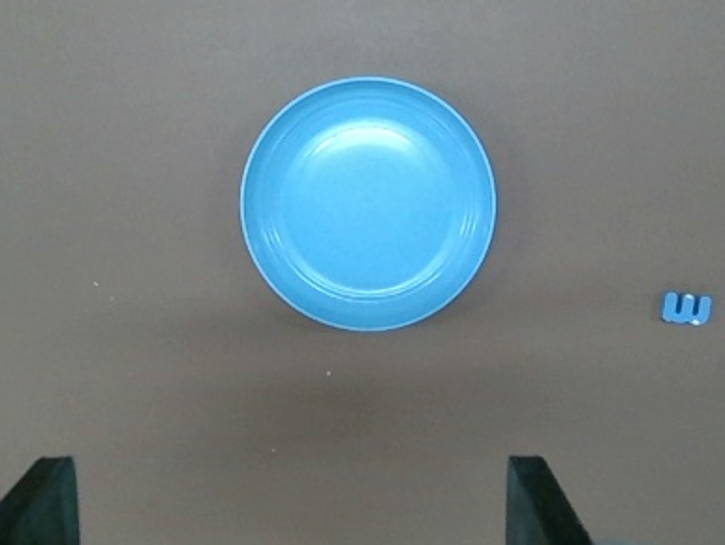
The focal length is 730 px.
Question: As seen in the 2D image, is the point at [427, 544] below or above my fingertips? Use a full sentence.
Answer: In the 2D image, the point at [427, 544] is below the fingertips.

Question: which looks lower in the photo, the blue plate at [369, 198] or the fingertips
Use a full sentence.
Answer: In the photo, the fingertips appear lower than the blue plate at [369, 198].

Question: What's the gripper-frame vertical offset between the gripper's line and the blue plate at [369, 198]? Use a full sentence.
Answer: In the wrist camera image, the vertical offset of the blue plate at [369, 198] from the gripper's pointing line is 2.5 centimeters up.

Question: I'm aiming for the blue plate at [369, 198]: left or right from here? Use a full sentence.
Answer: To reach the blue plate at [369, 198], the hand has to go right.

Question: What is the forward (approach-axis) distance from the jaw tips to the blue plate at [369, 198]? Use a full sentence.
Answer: The approach depth from the fingertips to the blue plate at [369, 198] is about 42.2 centimeters.

